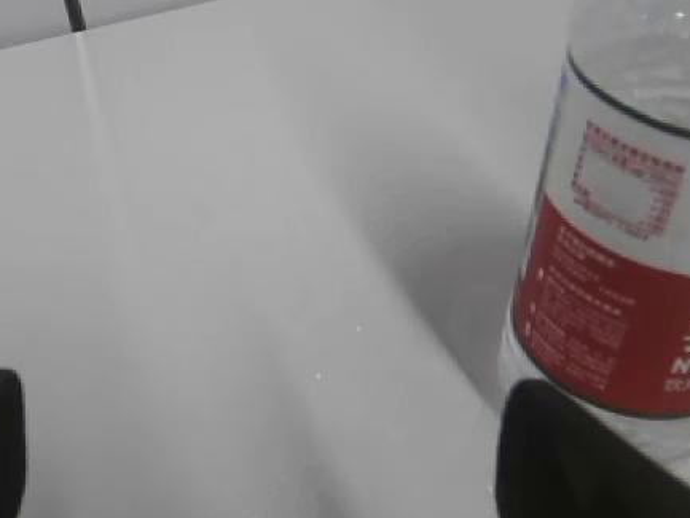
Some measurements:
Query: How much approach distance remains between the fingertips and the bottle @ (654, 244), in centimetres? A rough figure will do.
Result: 5 centimetres
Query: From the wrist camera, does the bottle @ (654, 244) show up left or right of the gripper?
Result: right
